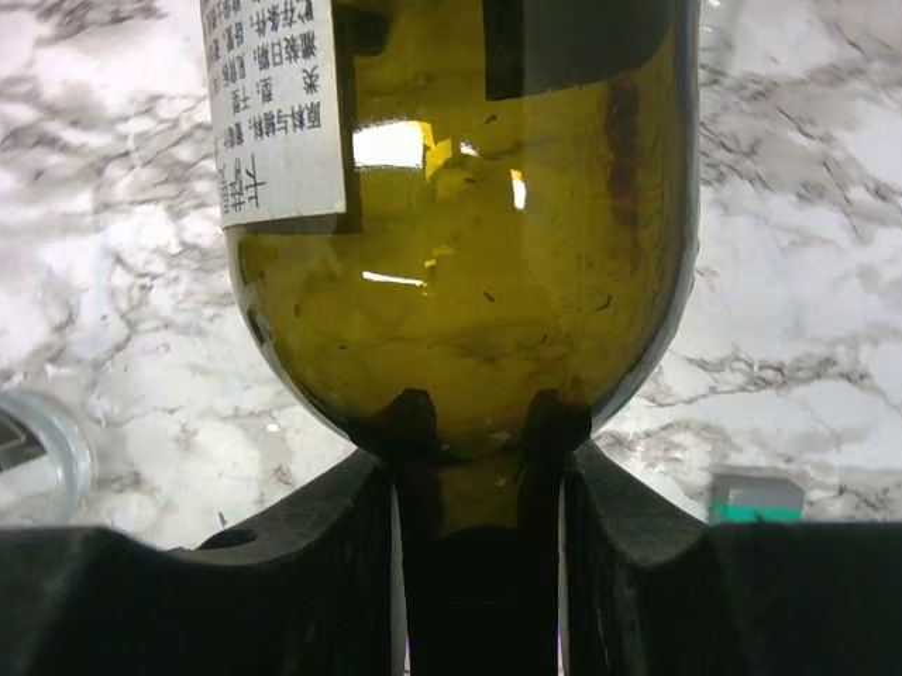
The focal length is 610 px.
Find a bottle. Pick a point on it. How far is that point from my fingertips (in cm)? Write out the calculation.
Where the fingertips would meet: pixel (487, 419), depth ~ 14.9 cm
Bottle: pixel (458, 134), depth ~ 7.7 cm
Ahead = object depth - fingertip depth = 7.7 - 14.9 = -7.2 cm
Right of the fingertips ~ -0.1 cm
Down from the fingertips ~ -4.5 cm
Total distance = sqrt(ahead**2 + right**2 + down**2) = sqrt((-7.2)**2 + (-0.1)**2 + (-4.5)**2) = 8.5 cm
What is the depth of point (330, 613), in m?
0.073
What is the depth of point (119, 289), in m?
0.345
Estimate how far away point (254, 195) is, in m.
0.088
